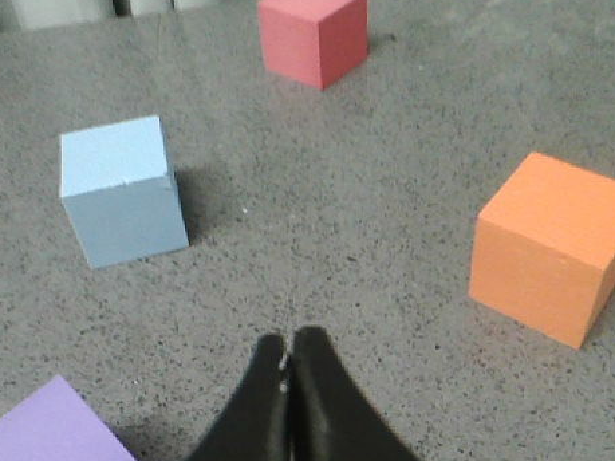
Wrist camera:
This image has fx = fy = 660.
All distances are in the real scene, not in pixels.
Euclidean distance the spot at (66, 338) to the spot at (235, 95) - 239 mm
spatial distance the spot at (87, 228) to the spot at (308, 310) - 134 mm
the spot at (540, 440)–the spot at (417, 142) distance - 219 mm
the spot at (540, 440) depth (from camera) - 306 mm
